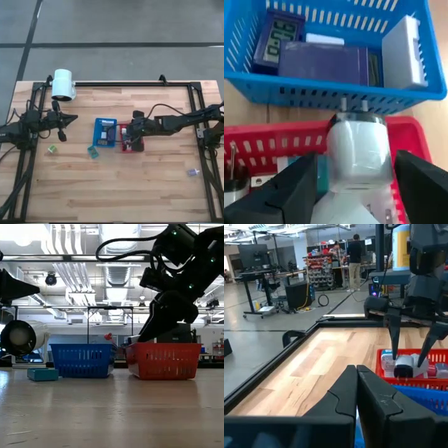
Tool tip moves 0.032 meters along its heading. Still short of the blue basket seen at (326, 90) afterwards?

Yes.

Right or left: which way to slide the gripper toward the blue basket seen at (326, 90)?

Left, judging by the image.

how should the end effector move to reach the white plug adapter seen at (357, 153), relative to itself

0.003 meters to the left, 0.009 meters up and 0.007 meters back in the gripper frame.

